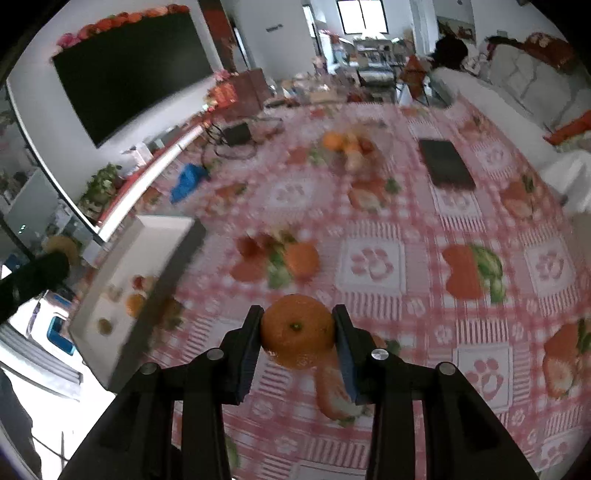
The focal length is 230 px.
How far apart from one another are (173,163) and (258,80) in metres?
2.62

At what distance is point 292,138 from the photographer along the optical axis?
480 mm

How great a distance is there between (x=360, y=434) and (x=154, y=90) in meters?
2.57

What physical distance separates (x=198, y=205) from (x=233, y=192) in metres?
0.08

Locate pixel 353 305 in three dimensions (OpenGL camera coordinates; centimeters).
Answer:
(5.5, -5.3, -21.7)

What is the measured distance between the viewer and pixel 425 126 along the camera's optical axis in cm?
41.4

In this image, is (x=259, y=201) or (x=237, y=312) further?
(x=259, y=201)

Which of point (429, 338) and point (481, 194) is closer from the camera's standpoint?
point (429, 338)

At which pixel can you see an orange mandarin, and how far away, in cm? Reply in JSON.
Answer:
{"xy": [297, 331], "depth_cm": 9.5}

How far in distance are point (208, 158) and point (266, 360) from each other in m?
0.52

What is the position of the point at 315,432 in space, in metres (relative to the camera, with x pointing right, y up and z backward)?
(0.015, -0.154, -0.150)

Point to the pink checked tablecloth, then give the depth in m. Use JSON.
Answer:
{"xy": [373, 259], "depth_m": 0.244}

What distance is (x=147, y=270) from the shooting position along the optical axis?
0.32 meters

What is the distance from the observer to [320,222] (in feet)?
0.97

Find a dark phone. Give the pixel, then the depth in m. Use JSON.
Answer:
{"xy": [445, 164], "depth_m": 0.304}

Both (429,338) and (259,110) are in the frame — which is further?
(259,110)

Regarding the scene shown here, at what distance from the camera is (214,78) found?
2.20 meters

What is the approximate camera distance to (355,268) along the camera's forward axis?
0.24 metres

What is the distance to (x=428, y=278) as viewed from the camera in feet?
0.70

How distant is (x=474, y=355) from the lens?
15.1cm

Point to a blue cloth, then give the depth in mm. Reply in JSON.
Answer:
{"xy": [188, 181], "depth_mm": 442}
